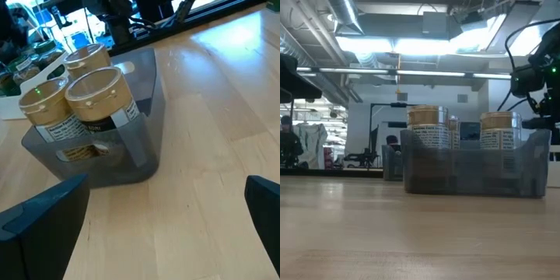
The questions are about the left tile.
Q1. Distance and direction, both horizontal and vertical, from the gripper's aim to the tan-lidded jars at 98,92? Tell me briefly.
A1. 5.0cm to the left and 2.3cm up, then it's aligned.

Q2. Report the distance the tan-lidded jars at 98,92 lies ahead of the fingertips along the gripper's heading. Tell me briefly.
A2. 11.8cm ahead.

